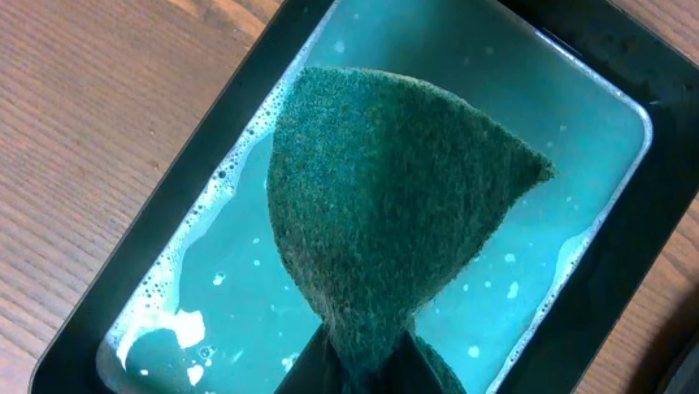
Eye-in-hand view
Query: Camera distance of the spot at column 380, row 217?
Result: Approximately 3.3 inches.
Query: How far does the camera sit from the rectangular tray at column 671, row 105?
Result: Approximately 7.6 inches.
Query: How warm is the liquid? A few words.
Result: Can't tell from a photo.
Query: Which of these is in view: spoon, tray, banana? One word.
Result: Tray
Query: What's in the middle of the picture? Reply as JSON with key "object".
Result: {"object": "dark green cloth"}
